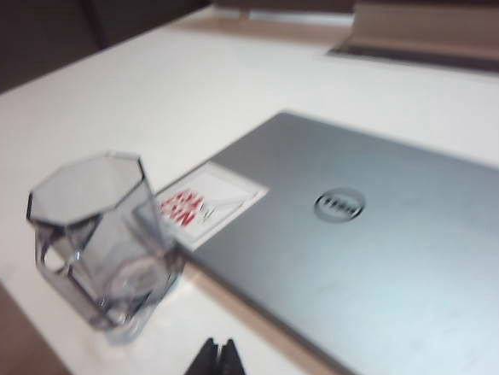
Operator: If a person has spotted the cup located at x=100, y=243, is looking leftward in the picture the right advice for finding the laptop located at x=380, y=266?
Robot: no
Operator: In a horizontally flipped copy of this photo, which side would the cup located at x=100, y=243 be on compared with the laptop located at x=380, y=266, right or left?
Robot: right
